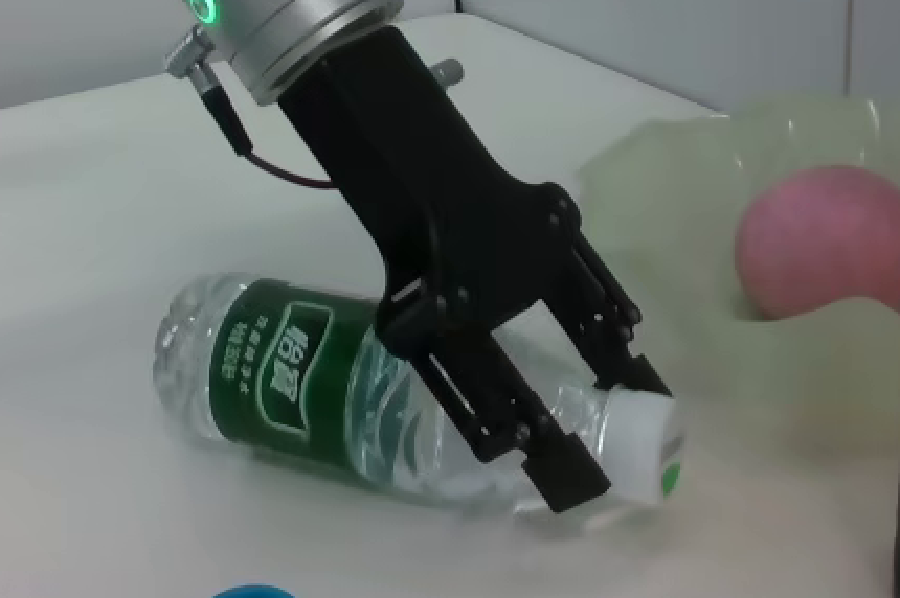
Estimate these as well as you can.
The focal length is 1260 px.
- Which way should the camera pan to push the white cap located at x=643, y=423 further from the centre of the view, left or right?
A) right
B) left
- B
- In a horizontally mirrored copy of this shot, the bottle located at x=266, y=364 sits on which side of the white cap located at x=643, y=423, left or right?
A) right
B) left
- A
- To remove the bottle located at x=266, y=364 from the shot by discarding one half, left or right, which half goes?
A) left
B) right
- A
